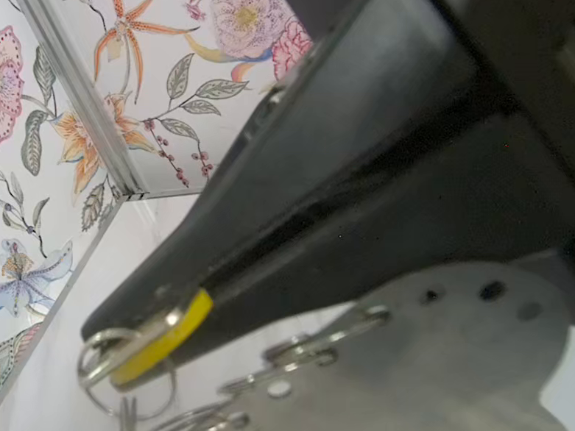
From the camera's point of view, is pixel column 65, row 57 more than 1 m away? No
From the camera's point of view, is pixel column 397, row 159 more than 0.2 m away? No
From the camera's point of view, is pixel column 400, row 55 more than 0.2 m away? No
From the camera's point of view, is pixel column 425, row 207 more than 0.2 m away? No
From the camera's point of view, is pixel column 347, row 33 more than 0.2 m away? No
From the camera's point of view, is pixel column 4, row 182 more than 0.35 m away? Yes
